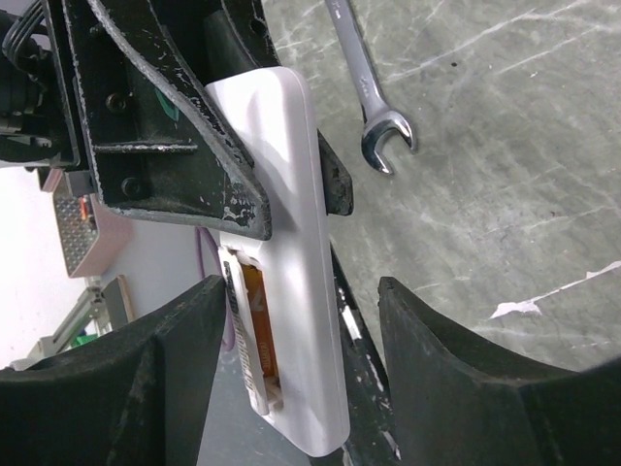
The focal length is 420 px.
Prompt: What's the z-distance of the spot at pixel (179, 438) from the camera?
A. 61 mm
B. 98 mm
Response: B.

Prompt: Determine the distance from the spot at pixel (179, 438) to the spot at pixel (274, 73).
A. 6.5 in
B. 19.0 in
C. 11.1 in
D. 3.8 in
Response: D.

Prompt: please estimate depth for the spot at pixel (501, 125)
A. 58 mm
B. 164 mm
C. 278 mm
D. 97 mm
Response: C.

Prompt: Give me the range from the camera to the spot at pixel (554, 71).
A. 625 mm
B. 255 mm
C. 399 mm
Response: B.

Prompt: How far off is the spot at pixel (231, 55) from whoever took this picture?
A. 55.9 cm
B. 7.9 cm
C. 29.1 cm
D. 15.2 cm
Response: D.

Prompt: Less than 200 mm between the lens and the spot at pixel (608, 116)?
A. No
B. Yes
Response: A.

